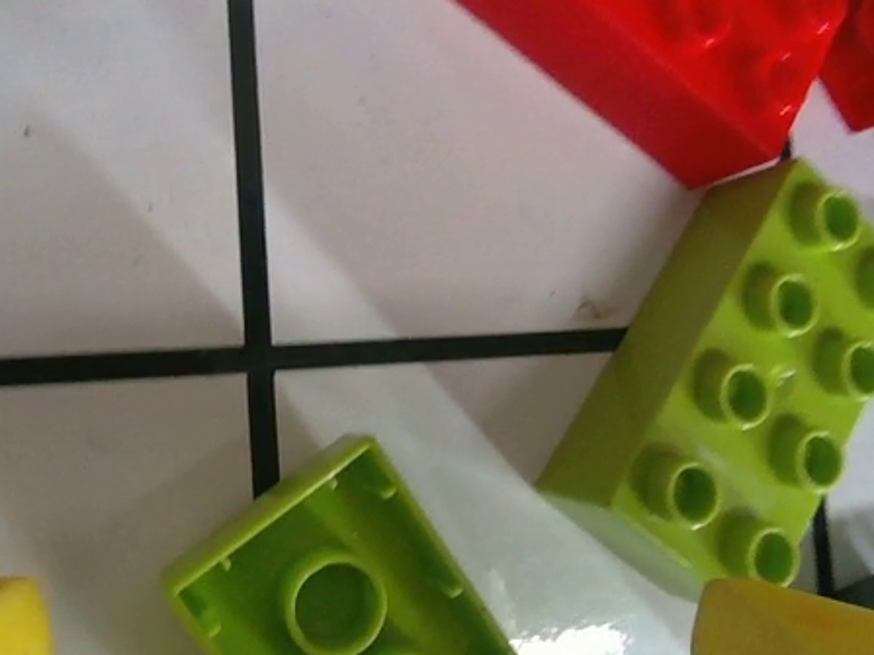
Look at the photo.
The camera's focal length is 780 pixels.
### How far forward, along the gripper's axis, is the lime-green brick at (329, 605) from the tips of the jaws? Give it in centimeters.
0.6 cm.

